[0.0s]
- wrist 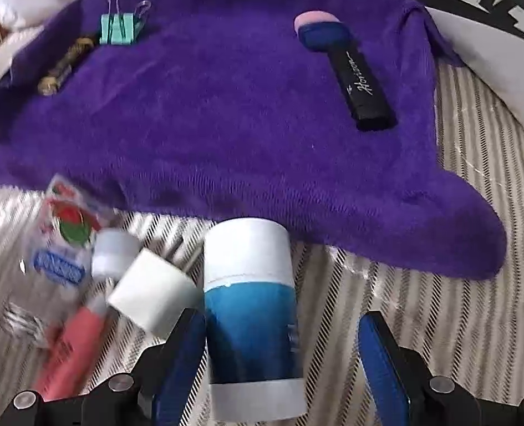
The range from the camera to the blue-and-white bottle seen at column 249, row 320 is 11.3 cm.
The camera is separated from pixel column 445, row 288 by 14.2 cm.
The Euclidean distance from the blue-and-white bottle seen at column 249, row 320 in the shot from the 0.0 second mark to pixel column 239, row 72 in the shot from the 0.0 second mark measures 17.2 cm.
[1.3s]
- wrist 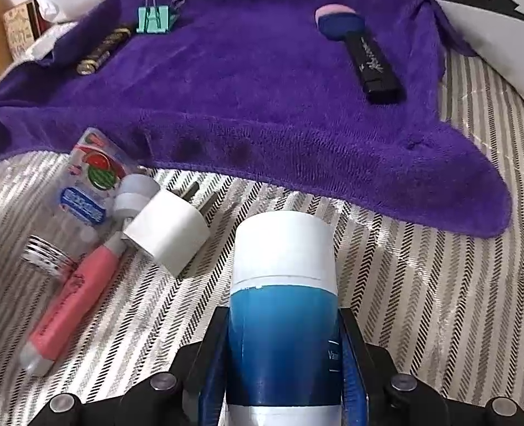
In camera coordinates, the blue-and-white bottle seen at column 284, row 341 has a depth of 8.8 cm.
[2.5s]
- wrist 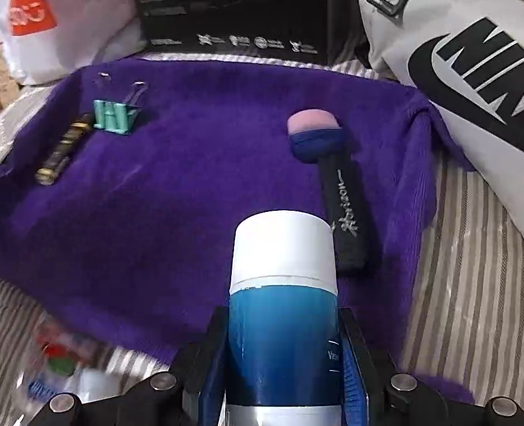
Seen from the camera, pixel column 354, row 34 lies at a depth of 31.0 cm.
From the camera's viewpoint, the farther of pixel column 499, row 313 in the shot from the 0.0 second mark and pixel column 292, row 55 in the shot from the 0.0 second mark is pixel column 292, row 55 in the shot from the 0.0 second mark.
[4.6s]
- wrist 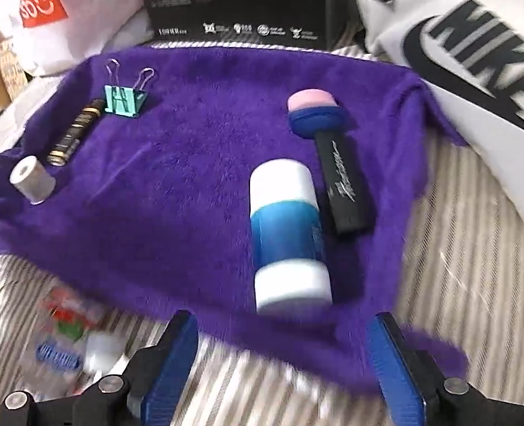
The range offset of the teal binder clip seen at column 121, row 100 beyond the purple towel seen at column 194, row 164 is 3.9 cm.
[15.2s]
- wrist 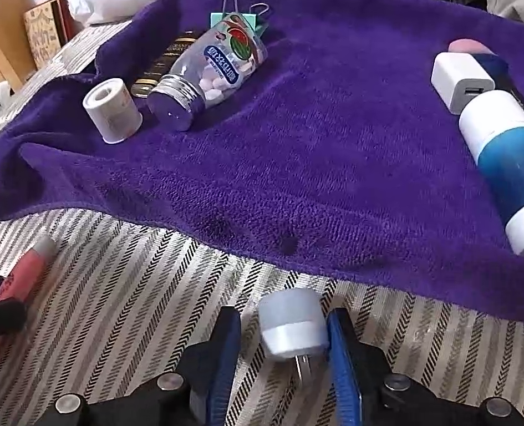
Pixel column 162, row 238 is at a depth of 15.9 cm.
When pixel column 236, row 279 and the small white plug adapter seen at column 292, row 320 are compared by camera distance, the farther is pixel column 236, row 279.
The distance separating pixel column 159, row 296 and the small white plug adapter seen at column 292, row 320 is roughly 6.6 cm.
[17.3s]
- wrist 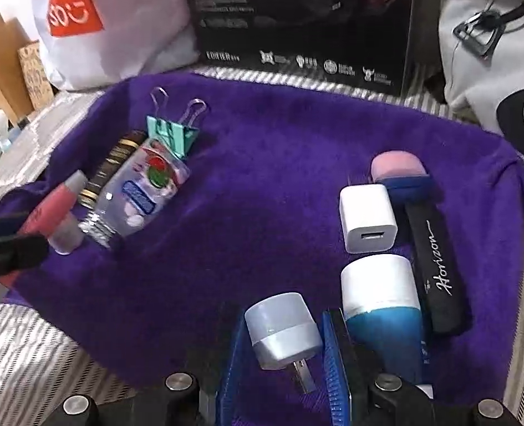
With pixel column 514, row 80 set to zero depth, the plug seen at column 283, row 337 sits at -5.5 cm.
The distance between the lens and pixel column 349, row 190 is 18.4 cm.
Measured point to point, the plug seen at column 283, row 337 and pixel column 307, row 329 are 0.8 cm apart.
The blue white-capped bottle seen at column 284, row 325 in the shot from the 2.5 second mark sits 9.0 cm from the camera.
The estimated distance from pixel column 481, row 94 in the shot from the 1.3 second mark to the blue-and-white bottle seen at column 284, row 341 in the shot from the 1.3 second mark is 22.7 cm.
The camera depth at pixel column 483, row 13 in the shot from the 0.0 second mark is 16.2 cm.
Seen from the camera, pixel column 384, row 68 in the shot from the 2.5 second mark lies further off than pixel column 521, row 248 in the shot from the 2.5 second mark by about 7.4 cm.
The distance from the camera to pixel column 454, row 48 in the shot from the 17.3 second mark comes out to 20.4 cm.
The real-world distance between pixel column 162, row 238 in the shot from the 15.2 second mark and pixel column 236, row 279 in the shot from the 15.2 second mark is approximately 4.4 cm.
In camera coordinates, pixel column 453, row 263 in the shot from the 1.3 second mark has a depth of 13.9 cm.
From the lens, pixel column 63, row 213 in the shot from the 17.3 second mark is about 16.2 cm away.
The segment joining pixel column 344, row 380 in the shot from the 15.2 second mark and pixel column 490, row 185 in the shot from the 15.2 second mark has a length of 10.6 cm.
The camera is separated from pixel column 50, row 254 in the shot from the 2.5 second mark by 21.3 cm.
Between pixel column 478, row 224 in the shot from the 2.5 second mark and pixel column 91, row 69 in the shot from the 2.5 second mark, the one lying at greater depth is pixel column 91, row 69 in the shot from the 2.5 second mark.
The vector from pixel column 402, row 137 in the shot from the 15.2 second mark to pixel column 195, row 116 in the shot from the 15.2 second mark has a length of 11.1 cm.
